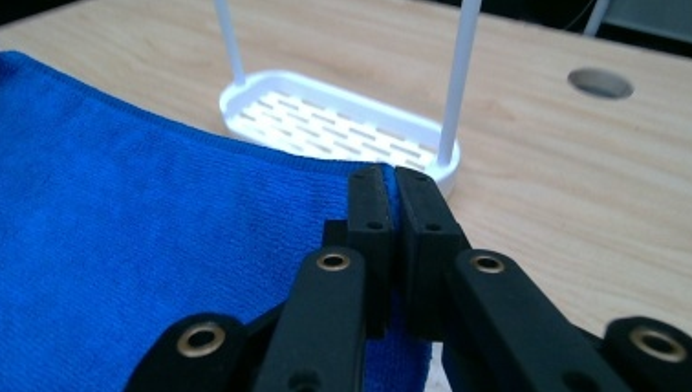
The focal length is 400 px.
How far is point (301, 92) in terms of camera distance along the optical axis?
0.941ft

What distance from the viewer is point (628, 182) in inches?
9.43

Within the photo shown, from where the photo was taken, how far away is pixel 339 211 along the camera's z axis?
0.475 ft

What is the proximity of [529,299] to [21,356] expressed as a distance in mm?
168

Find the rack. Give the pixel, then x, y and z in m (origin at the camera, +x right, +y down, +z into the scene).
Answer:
(334,123), at (-0.008, -0.049, 0.267)

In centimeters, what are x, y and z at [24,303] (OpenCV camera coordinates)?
(-12.8, 4.3, 16.1)

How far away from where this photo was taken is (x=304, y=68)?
0.35 m

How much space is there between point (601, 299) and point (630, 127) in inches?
6.22

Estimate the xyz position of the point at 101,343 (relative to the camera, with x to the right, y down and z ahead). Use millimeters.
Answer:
(-88, 53, 146)

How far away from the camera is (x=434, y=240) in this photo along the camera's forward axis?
7.6cm

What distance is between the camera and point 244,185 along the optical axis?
17.2 centimetres

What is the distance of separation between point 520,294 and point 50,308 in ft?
0.58

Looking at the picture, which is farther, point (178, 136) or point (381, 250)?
point (178, 136)

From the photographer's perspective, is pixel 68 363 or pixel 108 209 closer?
pixel 68 363

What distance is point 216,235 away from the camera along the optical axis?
0.17 metres

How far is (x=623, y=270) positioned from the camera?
196 mm

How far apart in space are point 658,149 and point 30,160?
372mm

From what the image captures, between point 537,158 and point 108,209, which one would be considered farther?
point 537,158
